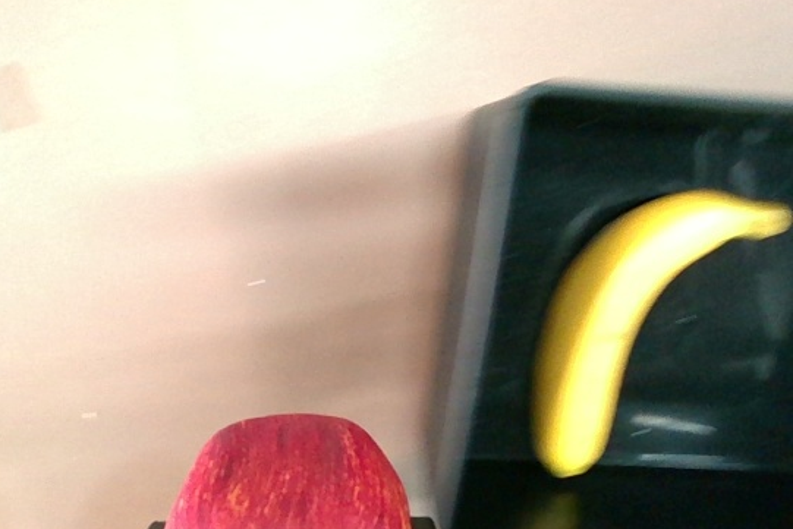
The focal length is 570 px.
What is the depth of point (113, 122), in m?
0.30
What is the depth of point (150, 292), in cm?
33.8
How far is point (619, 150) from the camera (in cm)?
31.2
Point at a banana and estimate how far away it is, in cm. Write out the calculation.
Position in the image: (606, 295)
Edge pixels: (532, 425), (721, 194)
Size in pixels = √((721 − 532)² + (425 − 194)²) = 298 px
Physical size ≈ 16.8 cm
Depth = focal length × physical size / size in pixels = 570 × 16.8 / 298 = 32.1 cm
